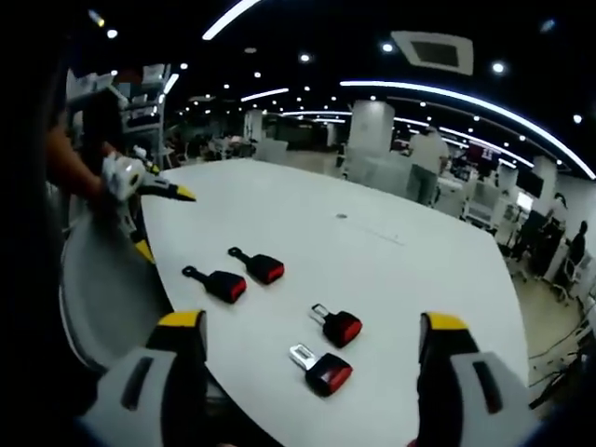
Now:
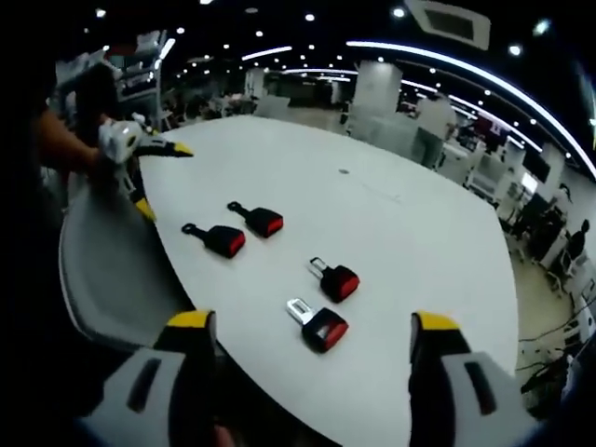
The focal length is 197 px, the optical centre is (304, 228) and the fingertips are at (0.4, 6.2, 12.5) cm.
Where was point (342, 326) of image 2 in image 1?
[346, 370]
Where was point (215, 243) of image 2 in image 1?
[216, 288]
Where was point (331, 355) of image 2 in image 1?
[336, 398]
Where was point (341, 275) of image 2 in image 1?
[343, 320]
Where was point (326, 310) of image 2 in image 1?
[329, 355]
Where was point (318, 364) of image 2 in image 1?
[323, 407]
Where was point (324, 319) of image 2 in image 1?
[328, 364]
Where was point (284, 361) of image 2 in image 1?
[287, 405]
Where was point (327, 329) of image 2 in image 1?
[331, 373]
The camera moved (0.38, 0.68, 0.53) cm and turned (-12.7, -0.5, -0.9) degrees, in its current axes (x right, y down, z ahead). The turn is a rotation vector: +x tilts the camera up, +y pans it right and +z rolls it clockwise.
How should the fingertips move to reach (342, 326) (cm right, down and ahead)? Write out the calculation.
Same point in image 1: (346, 370)
Lens distortion: too large to triangulate
Depth ≈ 23.0 cm
Right of the camera ≈ 4.9 cm
Down from the camera ≈ 12.7 cm
From the fingertips = (right, down, depth) - fingertips = (4.9, 12.7, 23.0) - (0.4, 6.2, 12.5) = (4.5, 6.5, 10.5) cm
Between the fingers? no
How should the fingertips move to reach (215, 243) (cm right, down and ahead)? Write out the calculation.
Same point in image 1: (216, 288)
Lens distortion: small
Without the rotation = (216, 288) rotated by (12.7, 0.5, 0.9) degrees = (221, 241)
Parallax in x = 221 - 215 = 6 px, too small to triangulate
Depth ≈ 32.3 cm
Right of the camera ≈ -15.7 cm
Down from the camera ≈ 2.7 cm
From the fingertips = (right, down, depth) - fingertips = (-15.7, 2.7, 32.3) - (0.4, 6.2, 12.5) = (-16.1, -3.5, 19.8) cm
Between the fingers? no
